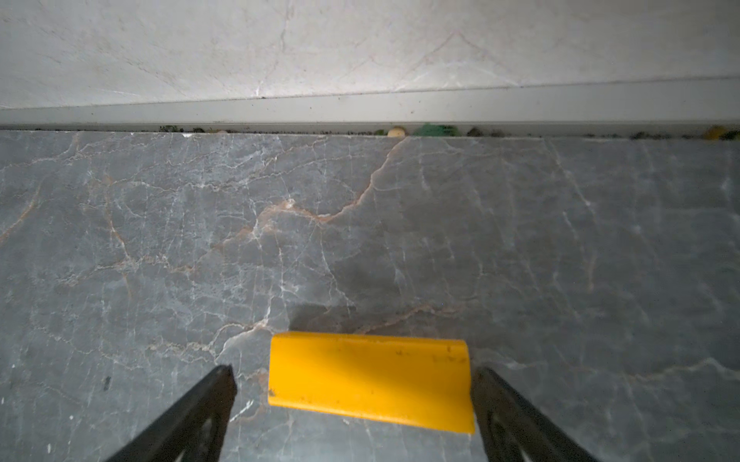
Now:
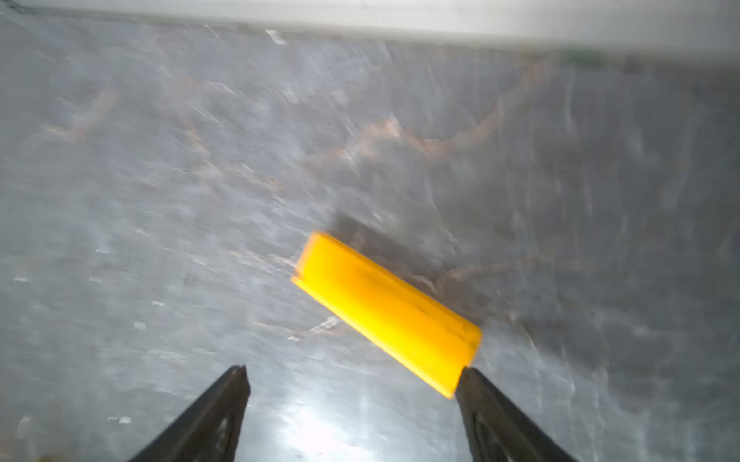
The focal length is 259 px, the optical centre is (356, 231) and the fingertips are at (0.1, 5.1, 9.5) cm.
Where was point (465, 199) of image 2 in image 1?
[355, 263]
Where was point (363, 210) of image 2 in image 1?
[272, 285]
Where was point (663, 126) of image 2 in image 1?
[492, 184]
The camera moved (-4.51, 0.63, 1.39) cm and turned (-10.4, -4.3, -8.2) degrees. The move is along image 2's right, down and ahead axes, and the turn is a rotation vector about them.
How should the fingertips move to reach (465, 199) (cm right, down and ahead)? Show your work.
Match in image 1: (355, 263)
Lens distortion: small
Corrected for the turn = (355, 263) rotated by (10.4, 4.3, 8.2) degrees = (373, 217)
Parallax in x = 373 - 465 = -92 px
Pixels from centre = 373 - 356 = 17 px
Depth = (focal length * move right - pixels from centre * move ahead) / parallax = (259 * (-4.51) - 17 * 1.39) / (-92) = (-1168.09 - 23.63) / (-92) = -1191.72 / (-92) = 13.0 cm
Right of the camera = (x - centre x) * depth / focal length = (465 - 356) * 13.0 / 259 = 5.5 cm
Down from the camera = (y - centre y) * depth / focal length = (199 - 231) * 13.0 / 259 = -1.6 cm
Offset = (right, down, depth) - fingertips = (5.5, -1.6, 13.0) - (0.1, 5.1, 9.5) = (5.4, -6.7, 3.5) cm
Between the fingers? no
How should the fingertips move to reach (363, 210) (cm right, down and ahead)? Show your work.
Match in image 1: (272, 285)
Lens distortion: small
Corrected for the turn = (272, 285) rotated by (10.4, 4.3, 8.2) degrees = (291, 226)
Parallax in x = 291 - 363 = -72 px
Pixels from centre = 291 - 356 = -65 px
Depth = (focal length * move right - pixels from centre * move ahead) / parallax = (259 * (-4.51) - (-65) * 1.39) / (-72) = (-1168.09 - (-90.35)) / (-72) = -1077.74 / (-72) = 15.0 cm
Right of the camera = (x - centre x) * depth / focal length = (363 - 356) * 15.0 / 259 = 0.4 cm
Down from the camera = (y - centre y) * depth / focal length = (210 - 231) * 15.0 / 259 = -1.2 cm
Offset = (right, down, depth) - fingertips = (0.4, -1.2, 15.0) - (0.1, 5.1, 9.5) = (0.3, -6.3, 5.5) cm
Between the fingers? no
